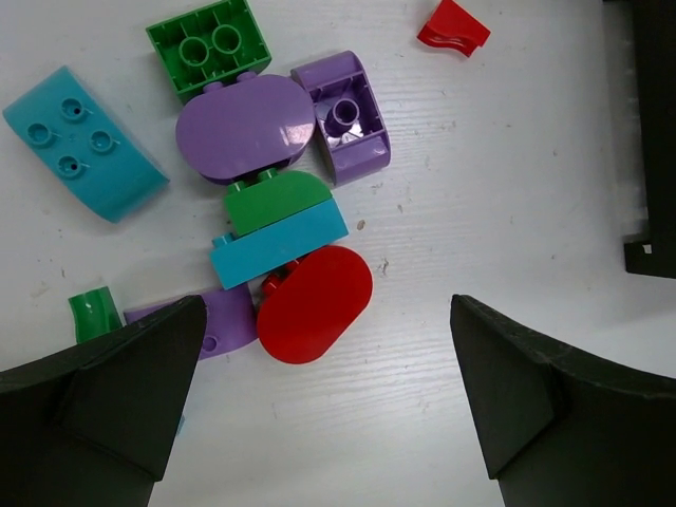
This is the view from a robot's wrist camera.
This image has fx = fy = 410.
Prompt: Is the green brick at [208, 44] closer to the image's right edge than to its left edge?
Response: no

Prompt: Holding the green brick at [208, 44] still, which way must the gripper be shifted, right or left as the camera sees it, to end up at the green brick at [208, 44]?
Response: left

